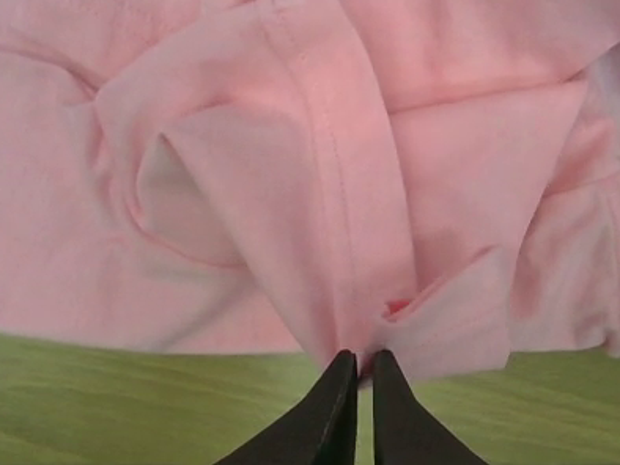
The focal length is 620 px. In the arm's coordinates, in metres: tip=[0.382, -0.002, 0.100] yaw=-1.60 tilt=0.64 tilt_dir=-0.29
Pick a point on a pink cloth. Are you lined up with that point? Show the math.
Pink cloth: at (318, 129)
Where the gripper would land if it went straight down: (359, 350)
Error right in the picture ≈ -0.006 m
Error up in the picture ≈ 0.054 m
Picture right, in the arm's axes = (cos(yaw), sin(yaw)) = (cos(-1.60), sin(-1.60)) = (-0.029, -1.000)
Picture up, in the arm's axes = (-sin(yaw), cos(yaw)) = (1.000, -0.029)
Move = error right × picture right + error up × picture up = -0.006 × (-0.029, -1.000) + 0.054 × (1.000, -0.029) = (0.054, 0.004) m
Target = tip + move = (0.382, -0.002) + (0.054, 0.004) = (0.436, 0.002) m
Distance to move = √(0.054² + 0.004²) = 0.054 m
Lined up (within 0.02 m)? 0.054 ≥ 0.02, so no
